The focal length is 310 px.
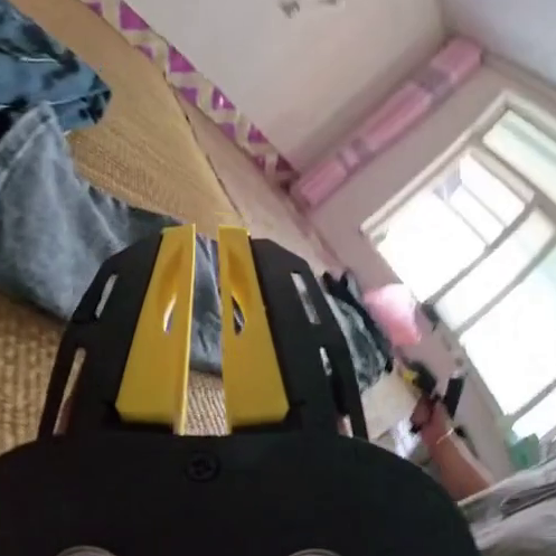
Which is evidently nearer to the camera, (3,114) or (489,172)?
(3,114)

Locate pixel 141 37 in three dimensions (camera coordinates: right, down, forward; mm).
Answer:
(-666, -1242, 1204)

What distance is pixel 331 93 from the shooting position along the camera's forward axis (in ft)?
6.641

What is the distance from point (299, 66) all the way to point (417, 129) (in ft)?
3.370

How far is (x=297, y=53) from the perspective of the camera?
1670mm

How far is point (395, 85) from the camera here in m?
2.195

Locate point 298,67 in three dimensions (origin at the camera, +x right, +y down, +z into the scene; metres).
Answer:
(0.188, -1.340, 1.759)

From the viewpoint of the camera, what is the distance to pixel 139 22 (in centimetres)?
113.8

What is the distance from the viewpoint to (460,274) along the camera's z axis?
1897 millimetres

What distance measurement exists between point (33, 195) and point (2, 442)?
0.174m

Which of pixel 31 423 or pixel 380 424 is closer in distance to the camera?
pixel 31 423

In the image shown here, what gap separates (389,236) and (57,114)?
7.228 feet

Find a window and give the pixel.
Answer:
(542, 271)

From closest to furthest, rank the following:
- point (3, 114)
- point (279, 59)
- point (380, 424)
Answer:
point (3, 114)
point (380, 424)
point (279, 59)

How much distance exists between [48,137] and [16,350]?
0.187 meters

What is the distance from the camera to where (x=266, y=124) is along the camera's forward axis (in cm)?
201.2

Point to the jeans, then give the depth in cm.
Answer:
[39, 226], 18.1 cm

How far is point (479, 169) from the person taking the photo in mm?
1970

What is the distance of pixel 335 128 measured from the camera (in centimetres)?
229.6
